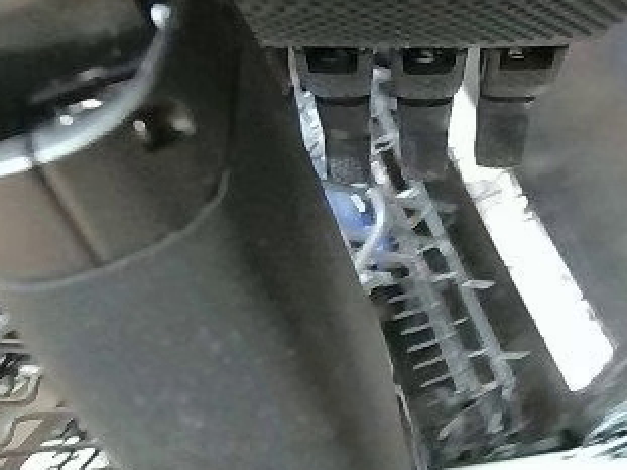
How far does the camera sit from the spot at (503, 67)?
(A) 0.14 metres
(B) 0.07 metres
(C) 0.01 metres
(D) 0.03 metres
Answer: A
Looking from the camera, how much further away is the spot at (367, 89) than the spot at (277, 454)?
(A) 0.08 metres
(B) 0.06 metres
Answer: A
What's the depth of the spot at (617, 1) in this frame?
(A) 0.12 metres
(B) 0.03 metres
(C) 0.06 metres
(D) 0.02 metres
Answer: C
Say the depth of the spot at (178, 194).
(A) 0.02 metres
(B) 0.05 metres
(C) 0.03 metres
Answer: B
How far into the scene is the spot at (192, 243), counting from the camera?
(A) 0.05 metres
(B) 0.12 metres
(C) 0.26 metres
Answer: A
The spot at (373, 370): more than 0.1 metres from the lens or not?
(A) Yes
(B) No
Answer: B
